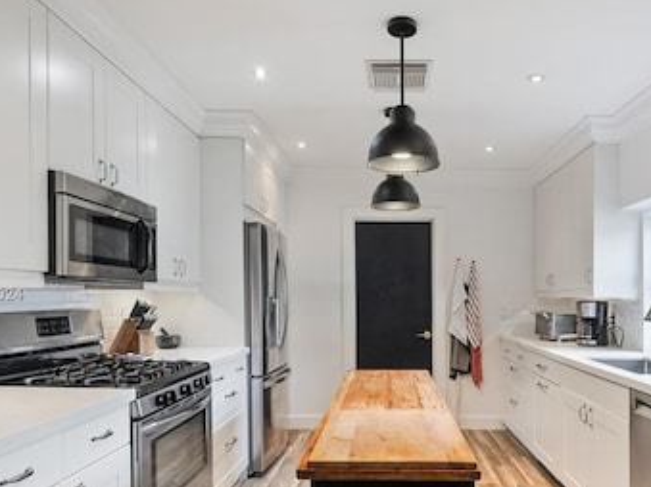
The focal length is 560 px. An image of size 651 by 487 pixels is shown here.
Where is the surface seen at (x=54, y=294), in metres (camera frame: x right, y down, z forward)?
(-1.32, 0.27, 2.93)

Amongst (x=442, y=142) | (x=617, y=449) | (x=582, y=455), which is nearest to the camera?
(x=617, y=449)

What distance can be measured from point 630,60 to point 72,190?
273 centimetres

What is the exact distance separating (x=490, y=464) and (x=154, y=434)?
9.14ft

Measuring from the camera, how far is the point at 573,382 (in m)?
3.23

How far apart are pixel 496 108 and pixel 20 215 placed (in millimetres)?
2751

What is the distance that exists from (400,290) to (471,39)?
308cm

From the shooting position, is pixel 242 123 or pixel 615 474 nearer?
pixel 615 474

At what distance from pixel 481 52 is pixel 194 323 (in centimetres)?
249

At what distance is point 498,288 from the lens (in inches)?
206

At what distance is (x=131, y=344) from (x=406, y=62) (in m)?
2.15

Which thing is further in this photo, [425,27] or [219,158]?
[219,158]

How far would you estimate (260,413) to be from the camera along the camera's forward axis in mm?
3957

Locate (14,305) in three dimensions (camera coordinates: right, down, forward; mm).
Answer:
(-1368, 295, 2653)

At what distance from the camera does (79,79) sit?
2.58 metres

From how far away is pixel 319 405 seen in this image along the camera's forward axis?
5242 mm

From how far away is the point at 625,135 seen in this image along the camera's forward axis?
12.1 ft

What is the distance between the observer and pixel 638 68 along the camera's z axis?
2.90 metres

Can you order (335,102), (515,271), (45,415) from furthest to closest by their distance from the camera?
(515,271) > (335,102) > (45,415)

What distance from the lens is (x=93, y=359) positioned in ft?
9.60

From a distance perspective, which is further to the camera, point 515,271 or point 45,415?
point 515,271

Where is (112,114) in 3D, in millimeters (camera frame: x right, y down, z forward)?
(-989, -598, 2854)

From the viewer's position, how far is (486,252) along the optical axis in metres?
5.29
